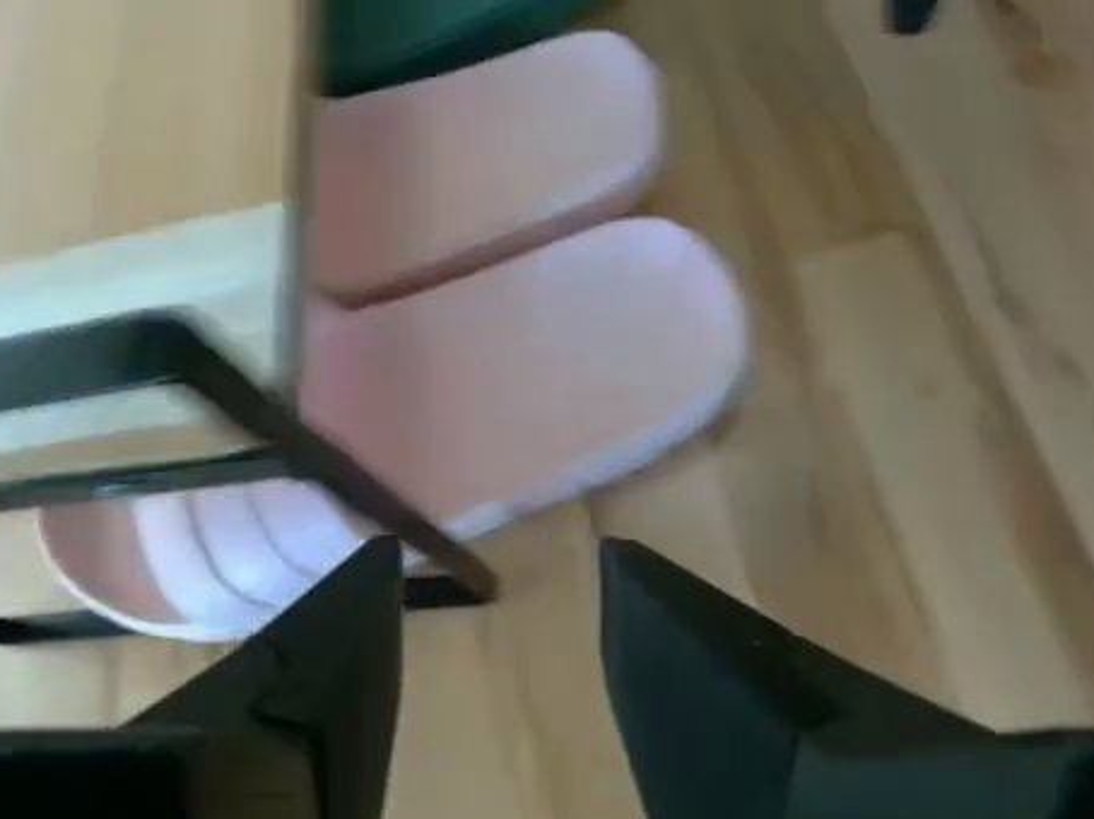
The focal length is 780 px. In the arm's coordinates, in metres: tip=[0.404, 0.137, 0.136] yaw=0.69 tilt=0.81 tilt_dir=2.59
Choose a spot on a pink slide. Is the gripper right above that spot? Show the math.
Pink slide: pixel (487, 157)
Going straight down, the gripper lands at: (637, 681)
Offset right in the image ~ -0.033 m
Offset up in the image ~ 0.187 m
Image right, in the arm's axes = (cos(yaw), sin(yaw)) = (cos(0.69), sin(0.69)) = (0.771, 0.637)
Image up, in the arm's axes = (-sin(yaw), cos(yaw)) = (-0.637, 0.771)
Move = offset right * image right + offset up * image up = -0.033 * (0.771, 0.637) + 0.187 * (-0.637, 0.771) = (-0.145, 0.123) m
New position = tip + move = (0.404, 0.137) + (-0.145, 0.123) = (0.259, 0.260) m
Distance to move = sqrt((-0.145)**2 + 0.123**2) = 0.190 m
Lined up (within 0.02 m)? 0.190 >= 0.02, so no
